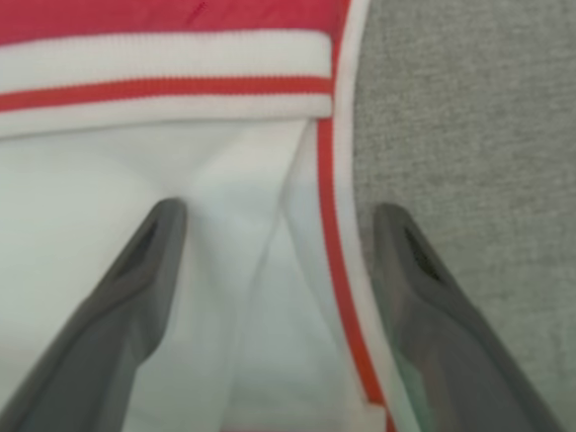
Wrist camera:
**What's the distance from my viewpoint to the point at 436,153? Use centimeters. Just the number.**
10.2

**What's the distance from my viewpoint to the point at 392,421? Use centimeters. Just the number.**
10.1

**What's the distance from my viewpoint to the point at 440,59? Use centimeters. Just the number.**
10.2

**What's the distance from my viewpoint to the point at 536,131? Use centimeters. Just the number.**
10.1

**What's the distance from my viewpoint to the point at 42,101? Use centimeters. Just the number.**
9.8

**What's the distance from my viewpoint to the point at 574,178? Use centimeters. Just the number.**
10.1

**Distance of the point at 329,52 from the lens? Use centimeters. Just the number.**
9.9

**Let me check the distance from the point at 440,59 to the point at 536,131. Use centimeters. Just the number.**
2.6

